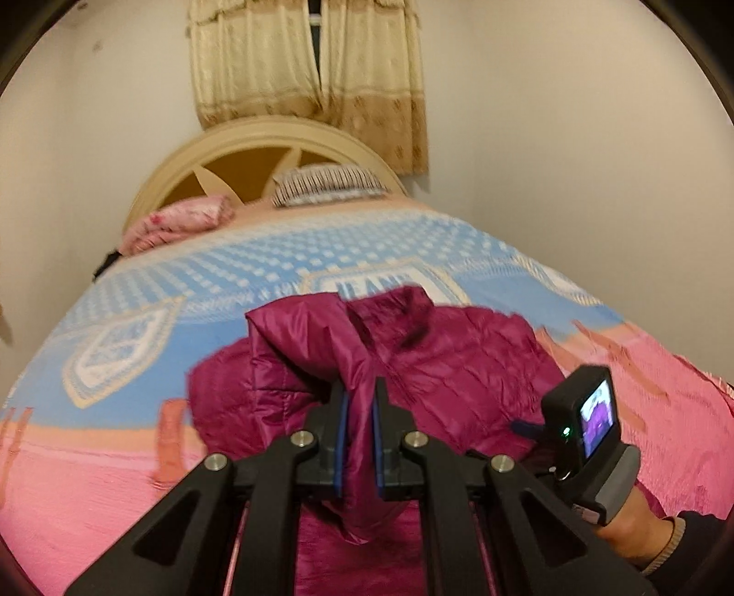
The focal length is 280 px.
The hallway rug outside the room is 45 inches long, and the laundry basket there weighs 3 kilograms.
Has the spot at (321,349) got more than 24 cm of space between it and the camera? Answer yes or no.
No.
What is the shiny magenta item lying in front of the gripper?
It is a puffy quilted garment that looks like a jacket.
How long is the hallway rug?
45 inches
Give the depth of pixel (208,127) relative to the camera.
Approximately 119.6 cm.
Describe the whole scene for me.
A black gripper is over a magenta quilted garment on a bed with a blue, pink and orange patterned cover. Two pillows or folded items lie near a curved headboard, with beige curtains and pale walls behind. At the right, a person's hand is next to a black device with a small lit screen.
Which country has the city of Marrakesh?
Morocco
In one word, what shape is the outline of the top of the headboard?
Arched
